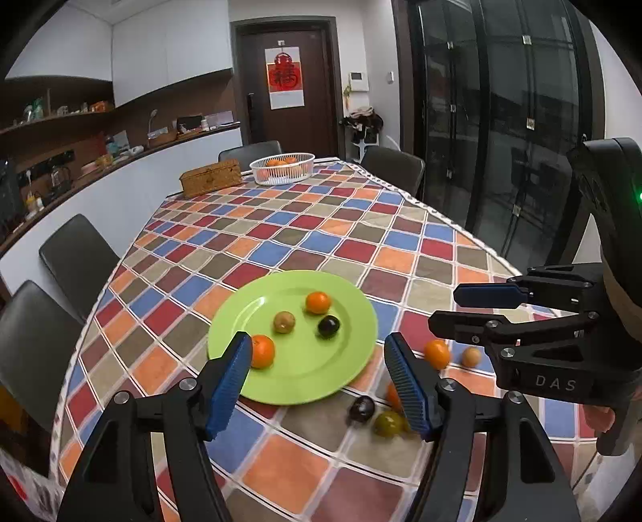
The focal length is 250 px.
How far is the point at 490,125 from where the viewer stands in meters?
0.973

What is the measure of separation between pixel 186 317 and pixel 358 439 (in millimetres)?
313

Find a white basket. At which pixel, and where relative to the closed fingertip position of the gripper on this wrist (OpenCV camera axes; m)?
(282, 168), offset (-0.131, -0.412, 0.699)

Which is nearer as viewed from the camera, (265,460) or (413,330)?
(265,460)

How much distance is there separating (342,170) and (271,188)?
0.328m

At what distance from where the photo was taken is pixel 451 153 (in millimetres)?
1453

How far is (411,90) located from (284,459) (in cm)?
218.4

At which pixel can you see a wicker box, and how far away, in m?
[211, 182], 0.891 m

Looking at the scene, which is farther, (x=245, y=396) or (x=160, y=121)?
(x=160, y=121)

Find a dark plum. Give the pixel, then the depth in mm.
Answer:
(329, 326), 298 mm

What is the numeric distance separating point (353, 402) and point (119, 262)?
69.3 cm

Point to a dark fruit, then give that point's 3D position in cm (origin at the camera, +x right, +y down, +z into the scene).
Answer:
[361, 408], at (4.2, 13.2, 21.3)

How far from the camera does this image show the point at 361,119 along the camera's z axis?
1888 mm

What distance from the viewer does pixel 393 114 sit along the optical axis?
5.657 feet

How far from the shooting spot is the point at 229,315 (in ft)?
1.090

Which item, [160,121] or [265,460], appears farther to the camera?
[160,121]

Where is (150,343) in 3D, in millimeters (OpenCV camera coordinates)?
(-265, 111, 314)

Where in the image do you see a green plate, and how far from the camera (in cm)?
[305, 377], 25.7 cm

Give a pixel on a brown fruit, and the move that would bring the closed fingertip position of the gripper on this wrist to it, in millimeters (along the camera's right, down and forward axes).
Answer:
(284, 321), offset (-43, 26, 176)

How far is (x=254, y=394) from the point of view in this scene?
233mm

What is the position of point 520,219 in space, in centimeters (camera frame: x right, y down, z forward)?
(112.8, -29.8, 101.6)

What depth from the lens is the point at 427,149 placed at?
1678 millimetres

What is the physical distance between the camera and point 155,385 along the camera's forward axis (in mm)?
254
